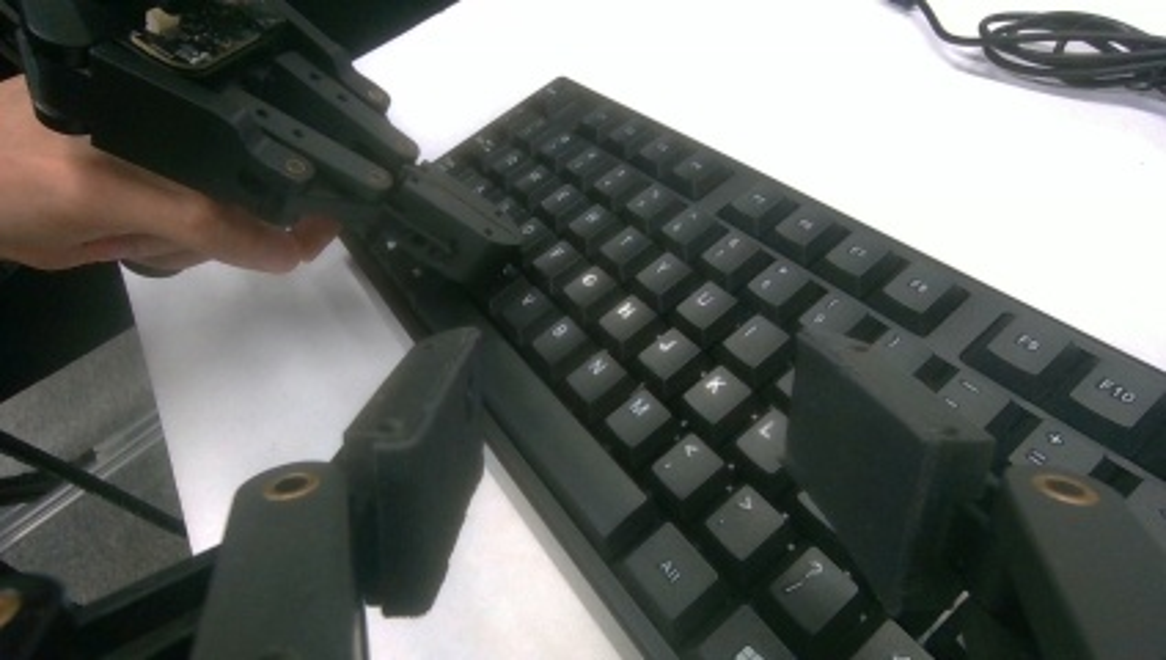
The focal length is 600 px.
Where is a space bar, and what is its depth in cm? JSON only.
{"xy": [598, 490], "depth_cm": 15.0}
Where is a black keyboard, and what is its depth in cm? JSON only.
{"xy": [686, 265], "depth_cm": 18.5}
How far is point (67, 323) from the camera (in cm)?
109.6
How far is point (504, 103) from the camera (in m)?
0.318
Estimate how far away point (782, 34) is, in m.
0.295
